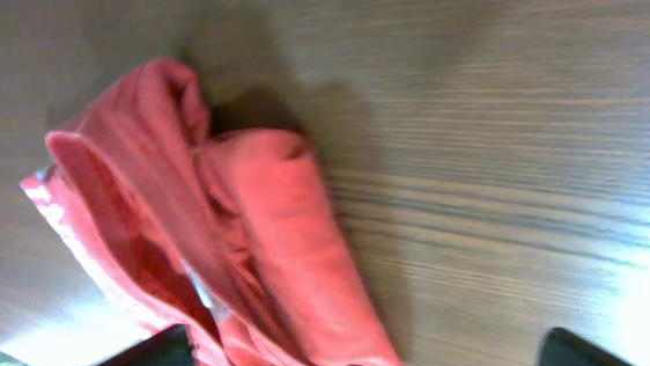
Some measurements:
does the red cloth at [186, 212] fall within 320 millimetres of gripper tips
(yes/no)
Yes.
